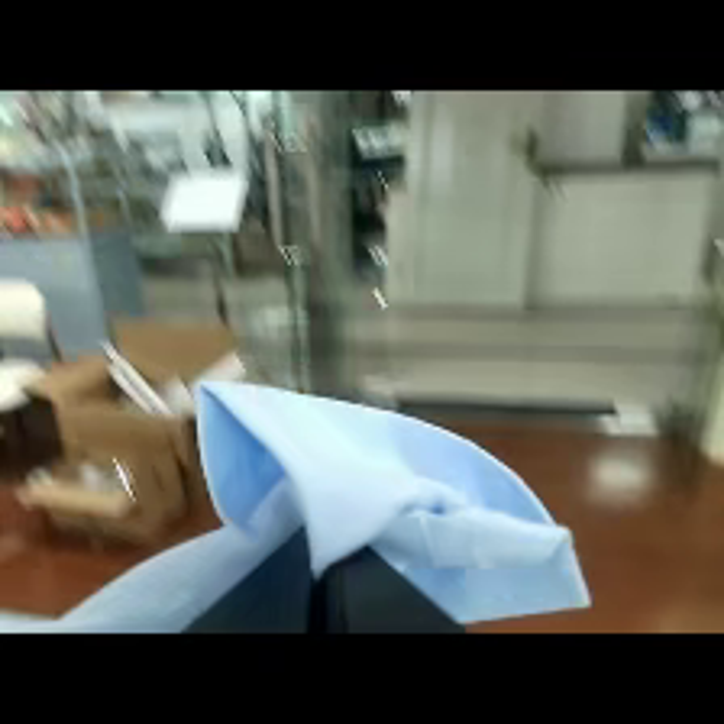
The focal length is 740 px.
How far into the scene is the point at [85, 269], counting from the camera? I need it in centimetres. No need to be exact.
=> 210 centimetres
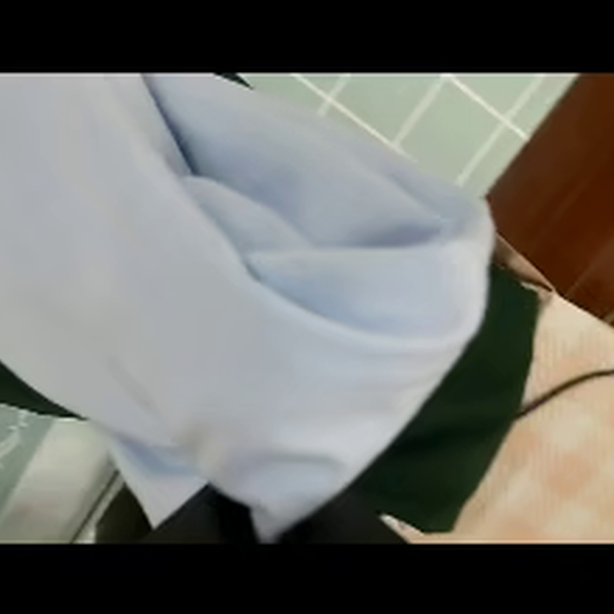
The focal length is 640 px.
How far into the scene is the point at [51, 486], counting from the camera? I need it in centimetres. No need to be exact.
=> 44 centimetres
